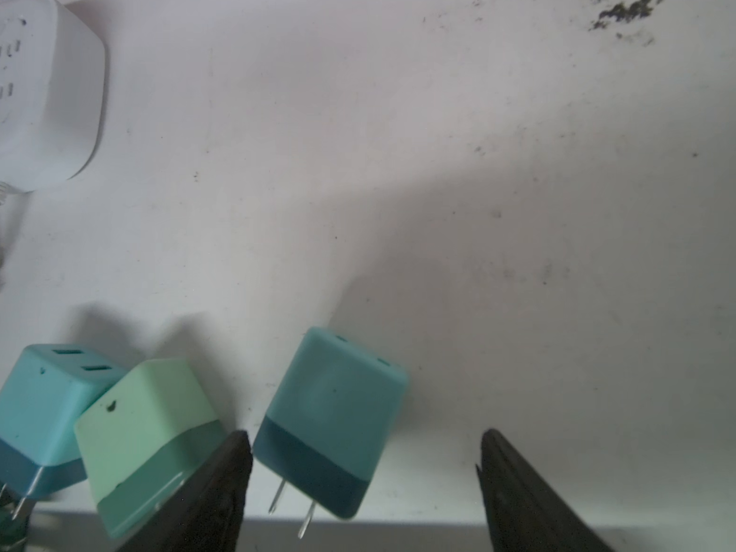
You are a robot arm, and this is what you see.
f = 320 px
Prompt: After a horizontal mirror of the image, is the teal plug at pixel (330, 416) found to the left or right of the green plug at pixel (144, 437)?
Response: left

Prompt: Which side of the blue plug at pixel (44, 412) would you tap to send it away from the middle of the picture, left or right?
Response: right

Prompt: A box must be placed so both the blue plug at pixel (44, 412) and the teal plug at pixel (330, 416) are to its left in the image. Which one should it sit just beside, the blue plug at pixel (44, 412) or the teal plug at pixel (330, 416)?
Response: the teal plug

